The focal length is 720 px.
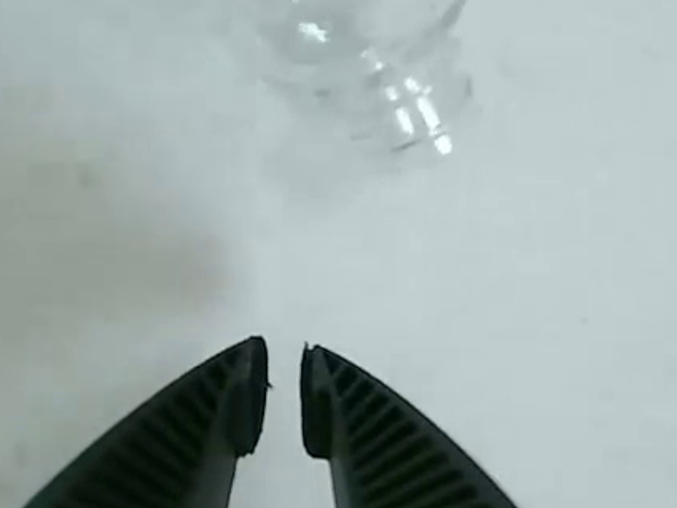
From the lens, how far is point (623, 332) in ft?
0.64

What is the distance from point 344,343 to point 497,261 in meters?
0.04

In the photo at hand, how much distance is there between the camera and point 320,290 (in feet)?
0.57

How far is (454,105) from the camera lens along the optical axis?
164mm

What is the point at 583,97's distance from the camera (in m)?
0.17

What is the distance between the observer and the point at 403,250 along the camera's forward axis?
0.17 meters

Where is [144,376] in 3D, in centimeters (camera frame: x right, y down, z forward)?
(-4.7, 3.0, 17.0)

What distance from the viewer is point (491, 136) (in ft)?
0.55

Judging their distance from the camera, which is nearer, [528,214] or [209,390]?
[209,390]

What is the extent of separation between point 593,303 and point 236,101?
0.344 feet

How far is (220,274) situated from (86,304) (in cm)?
3.1

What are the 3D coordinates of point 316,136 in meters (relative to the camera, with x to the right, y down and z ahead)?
(-0.005, -0.026, 0.160)

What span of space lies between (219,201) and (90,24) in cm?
4.4

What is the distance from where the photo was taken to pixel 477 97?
0.539 feet

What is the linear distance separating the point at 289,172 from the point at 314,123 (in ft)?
0.04

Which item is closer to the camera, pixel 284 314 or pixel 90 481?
pixel 90 481

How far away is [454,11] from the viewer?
15.5 cm

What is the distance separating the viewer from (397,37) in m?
0.15

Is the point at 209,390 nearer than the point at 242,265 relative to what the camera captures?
Yes

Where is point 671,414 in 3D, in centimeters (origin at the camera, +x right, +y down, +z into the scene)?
(9.5, 4.6, 20.6)

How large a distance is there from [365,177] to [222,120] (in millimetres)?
35
